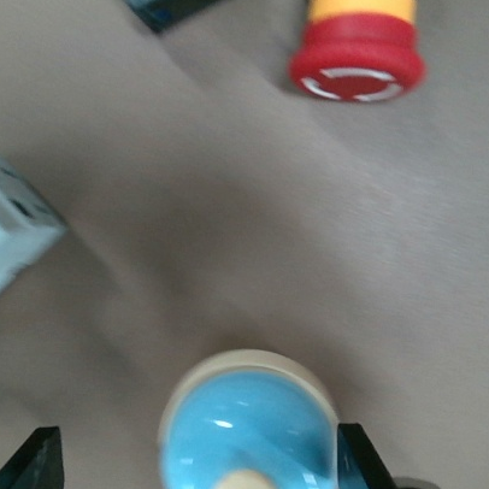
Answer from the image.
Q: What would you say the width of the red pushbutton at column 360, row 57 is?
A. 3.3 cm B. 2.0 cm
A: A
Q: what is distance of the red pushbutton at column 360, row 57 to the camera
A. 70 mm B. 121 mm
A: B
